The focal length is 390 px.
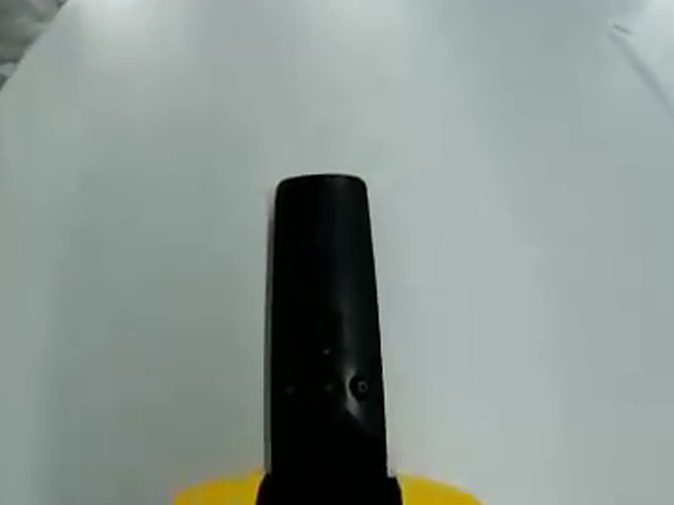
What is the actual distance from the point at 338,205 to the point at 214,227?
5.8cm

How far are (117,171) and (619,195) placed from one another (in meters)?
0.27

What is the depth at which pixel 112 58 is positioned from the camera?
0.779 ft

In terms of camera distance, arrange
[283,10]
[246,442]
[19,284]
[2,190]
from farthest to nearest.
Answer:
1. [283,10]
2. [2,190]
3. [19,284]
4. [246,442]

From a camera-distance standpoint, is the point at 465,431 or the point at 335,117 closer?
the point at 465,431

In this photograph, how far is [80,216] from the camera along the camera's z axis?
172 mm

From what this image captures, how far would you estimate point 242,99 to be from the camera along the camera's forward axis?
0.20m

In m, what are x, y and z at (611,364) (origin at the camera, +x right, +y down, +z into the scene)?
(0.121, 0.046, 0.136)

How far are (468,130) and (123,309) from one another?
18.8 centimetres

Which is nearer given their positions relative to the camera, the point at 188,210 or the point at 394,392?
the point at 394,392

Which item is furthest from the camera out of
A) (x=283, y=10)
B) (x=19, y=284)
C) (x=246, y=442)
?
(x=283, y=10)

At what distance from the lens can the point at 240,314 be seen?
0.487 feet

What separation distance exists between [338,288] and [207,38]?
0.712ft

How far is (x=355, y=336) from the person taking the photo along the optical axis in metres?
0.13

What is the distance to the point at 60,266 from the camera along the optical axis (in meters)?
0.16

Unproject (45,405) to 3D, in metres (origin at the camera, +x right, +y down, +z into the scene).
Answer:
(-0.129, 0.065, 0.129)

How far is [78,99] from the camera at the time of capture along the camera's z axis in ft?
0.71

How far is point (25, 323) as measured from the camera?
0.15 m

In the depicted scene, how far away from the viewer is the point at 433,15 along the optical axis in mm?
249

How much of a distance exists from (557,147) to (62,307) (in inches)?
10.56

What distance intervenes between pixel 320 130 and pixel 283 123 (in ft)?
0.07

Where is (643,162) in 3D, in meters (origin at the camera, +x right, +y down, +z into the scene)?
(0.195, -0.062, 0.190)

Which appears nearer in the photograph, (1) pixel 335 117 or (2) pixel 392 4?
(1) pixel 335 117
